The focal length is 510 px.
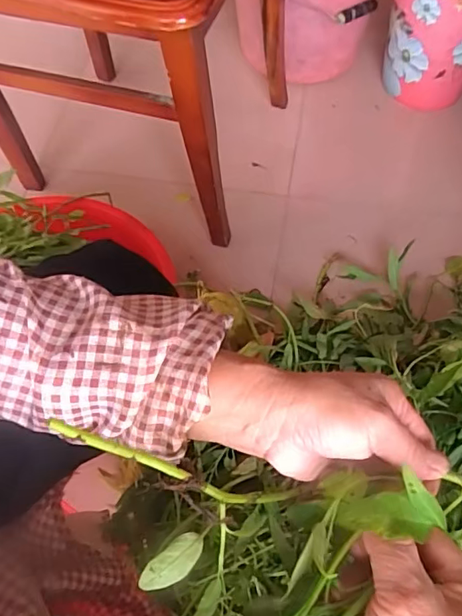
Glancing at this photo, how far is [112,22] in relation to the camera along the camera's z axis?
59.8 cm

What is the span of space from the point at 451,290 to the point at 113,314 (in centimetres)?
71.9

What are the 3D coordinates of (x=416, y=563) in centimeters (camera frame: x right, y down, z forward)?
(8.8, 12.1, 22.6)

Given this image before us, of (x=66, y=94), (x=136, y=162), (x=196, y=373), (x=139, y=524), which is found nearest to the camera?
(x=196, y=373)

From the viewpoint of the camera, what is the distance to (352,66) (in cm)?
109.1

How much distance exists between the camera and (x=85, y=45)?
1.15 metres

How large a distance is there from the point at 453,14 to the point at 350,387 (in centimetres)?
87.9

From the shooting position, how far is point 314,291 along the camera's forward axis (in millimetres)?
870

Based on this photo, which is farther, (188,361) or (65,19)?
(65,19)

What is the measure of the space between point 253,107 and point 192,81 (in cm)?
48.6

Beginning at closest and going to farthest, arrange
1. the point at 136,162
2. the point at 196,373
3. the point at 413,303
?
the point at 196,373 < the point at 413,303 < the point at 136,162

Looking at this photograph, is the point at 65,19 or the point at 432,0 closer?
the point at 65,19

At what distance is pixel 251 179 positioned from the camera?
39.11 inches

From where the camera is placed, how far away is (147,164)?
3.214 ft

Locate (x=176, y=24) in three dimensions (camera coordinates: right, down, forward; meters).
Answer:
(-0.056, -0.302, 0.571)

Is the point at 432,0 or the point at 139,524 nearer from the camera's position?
the point at 139,524

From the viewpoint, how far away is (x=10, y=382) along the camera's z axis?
27.7cm

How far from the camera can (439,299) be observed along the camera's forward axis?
848 millimetres

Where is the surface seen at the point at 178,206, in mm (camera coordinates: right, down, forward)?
(-100, -196, 1023)

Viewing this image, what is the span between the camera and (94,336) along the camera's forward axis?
27.4cm

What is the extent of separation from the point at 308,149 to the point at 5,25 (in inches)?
26.96

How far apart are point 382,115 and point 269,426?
3.170ft

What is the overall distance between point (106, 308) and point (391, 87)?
39.09 inches
